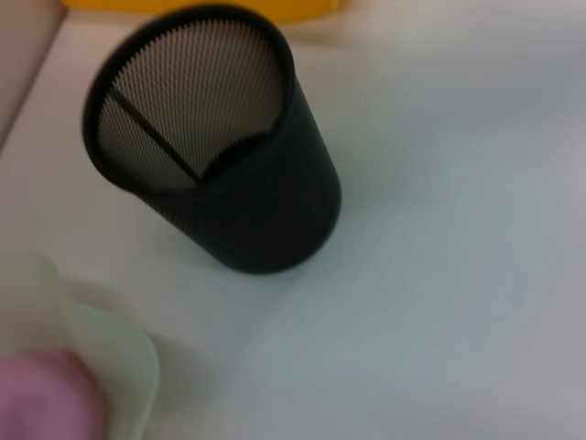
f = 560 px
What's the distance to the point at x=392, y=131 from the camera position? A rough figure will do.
The depth is 291 millimeters.
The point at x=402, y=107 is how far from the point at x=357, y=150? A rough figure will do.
About 33 millimeters.
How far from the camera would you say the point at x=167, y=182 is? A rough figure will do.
Close to 269 millimeters.
